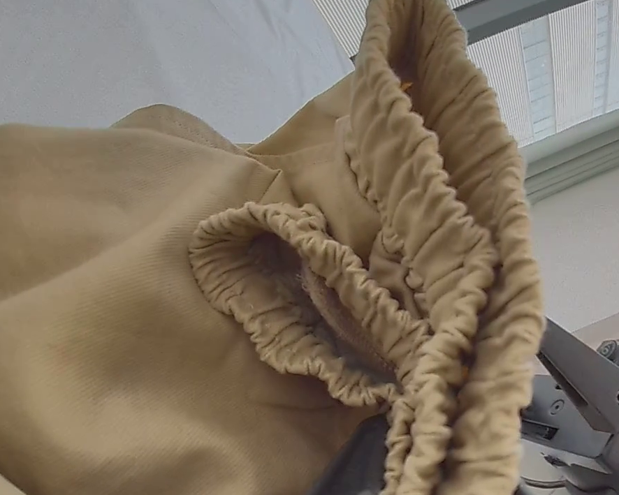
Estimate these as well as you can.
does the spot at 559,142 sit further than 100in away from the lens no
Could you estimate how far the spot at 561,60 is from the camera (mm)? 1183mm
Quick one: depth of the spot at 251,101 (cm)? 39.6cm
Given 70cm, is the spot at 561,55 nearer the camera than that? no
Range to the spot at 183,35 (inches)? 12.3in
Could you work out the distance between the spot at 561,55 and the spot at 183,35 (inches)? 61.7in
